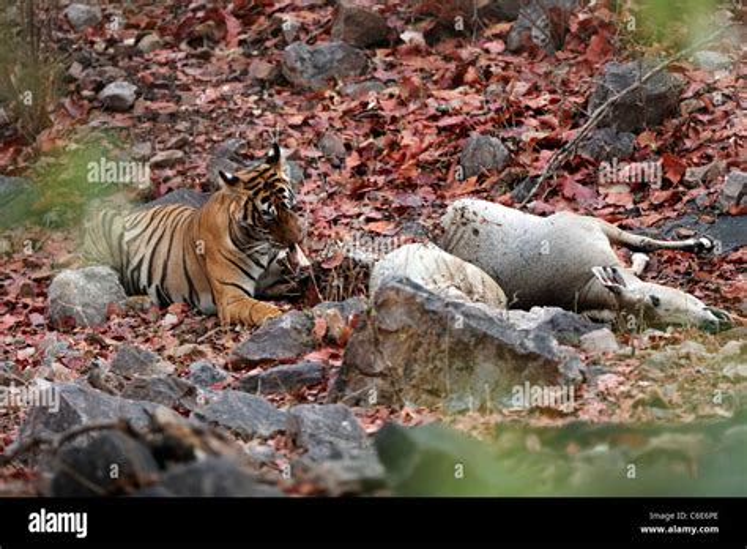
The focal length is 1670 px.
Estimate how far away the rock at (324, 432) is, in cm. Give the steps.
Edges: (290, 432), (365, 432)
Physical size ≈ 32.7 cm
Apparent size = 365 - 290 = 75 px
Distance from the camera = focal length · physical size / apparent size = 1670 · 32.7 / 75 = 728.1 cm
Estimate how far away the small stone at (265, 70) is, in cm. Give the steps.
Edges: (247, 70), (280, 71)
Physical size ≈ 30.4 cm
Apparent size = √((280 - 247)² + (71 - 70)²) = 33 px
Distance from the camera = focal length · physical size / apparent size = 1670 · 30.4 / 33 = 1538.4 cm
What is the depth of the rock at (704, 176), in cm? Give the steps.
Edges: (682, 180), (725, 169)
Physical size ≈ 31.2 cm
Apparent size = √((725 - 682)² + (180 - 169)²) = 44 px
Distance from the camera = focal length · physical size / apparent size = 1670 · 31.2 / 44 = 1184.2 cm
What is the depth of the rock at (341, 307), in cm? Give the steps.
Edges: (311, 314), (366, 305)
Physical size ≈ 33.3 cm
Apparent size = √((366 - 311)² + (314 - 305)²) = 56 px
Distance from the camera = focal length · physical size / apparent size = 1670 · 33.3 / 56 = 993.1 cm
